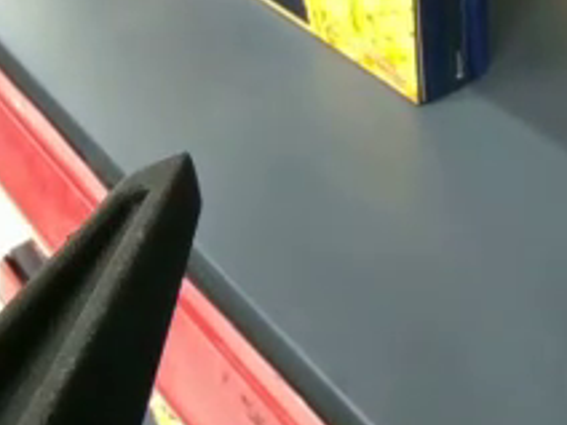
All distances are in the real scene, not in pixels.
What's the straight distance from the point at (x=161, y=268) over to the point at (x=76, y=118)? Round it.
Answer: 10 in.
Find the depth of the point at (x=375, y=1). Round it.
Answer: 13 in.
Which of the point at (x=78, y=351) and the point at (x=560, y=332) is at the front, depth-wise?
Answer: The point at (x=78, y=351).
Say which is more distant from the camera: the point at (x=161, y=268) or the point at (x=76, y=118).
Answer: The point at (x=76, y=118).
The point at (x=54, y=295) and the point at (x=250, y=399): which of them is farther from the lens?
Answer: The point at (x=250, y=399).
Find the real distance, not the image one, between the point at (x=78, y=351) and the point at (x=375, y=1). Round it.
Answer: 11 in.
